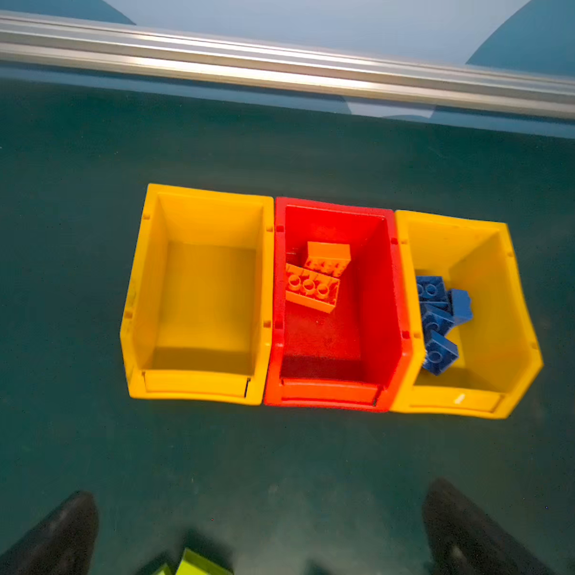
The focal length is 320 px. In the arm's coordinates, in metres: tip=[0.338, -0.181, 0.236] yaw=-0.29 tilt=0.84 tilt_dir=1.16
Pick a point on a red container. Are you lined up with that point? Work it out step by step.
Red container: pixel (392, 298)
Spot straight below the gripper: (218, 461)
Offset right in the picture ~ 0.151 m
Offset up in the picture ~ 0.127 m
Picture right, in the arm's axes = (cos(yaw), sin(yaw)) = (cos(-0.29), sin(-0.29)) = (0.958, -0.286)
Picture up, in the arm's axes = (-sin(yaw), cos(yaw)) = (0.286, 0.958)
Move = offset right * picture right + offset up * picture up = 0.151 * (0.958, -0.286) + 0.127 * (0.286, 0.958) = (0.181, 0.078) m
Target = tip + move = (0.338, -0.181) + (0.181, 0.078) = (0.519, -0.103) m
Distance to move = sqrt(0.181**2 + 0.078**2) = 0.197 m
Lined up (within 0.02 m)? 0.197 >= 0.02, so no
